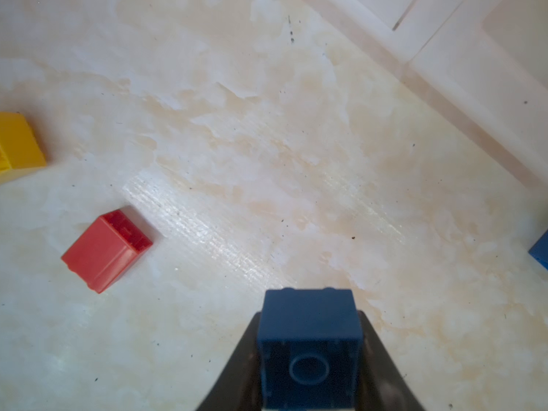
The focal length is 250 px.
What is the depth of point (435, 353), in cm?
18.3
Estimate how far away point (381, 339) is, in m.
0.181
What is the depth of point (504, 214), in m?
0.168
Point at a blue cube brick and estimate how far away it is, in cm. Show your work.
Pixel: (310, 331)
Opposite edges: (258, 348), (360, 348)
Size in pixels = 360 - 258 = 102 px
Real size ≈ 3.1 cm
Depth = focal length * real size / size in pixels = 250 * 3.1 / 102 = 7.6 cm
